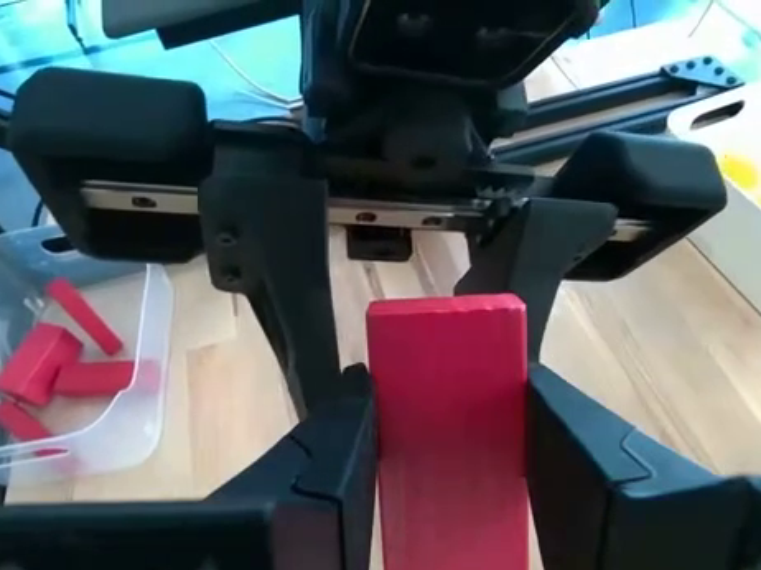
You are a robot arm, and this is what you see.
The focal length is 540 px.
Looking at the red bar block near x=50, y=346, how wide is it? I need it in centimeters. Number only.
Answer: 3.8
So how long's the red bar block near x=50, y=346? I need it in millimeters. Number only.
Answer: 62
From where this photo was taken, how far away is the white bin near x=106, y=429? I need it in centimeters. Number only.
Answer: 34.7
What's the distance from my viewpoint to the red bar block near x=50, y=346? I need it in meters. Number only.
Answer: 0.426
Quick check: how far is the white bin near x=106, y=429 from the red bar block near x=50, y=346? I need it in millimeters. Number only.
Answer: 128
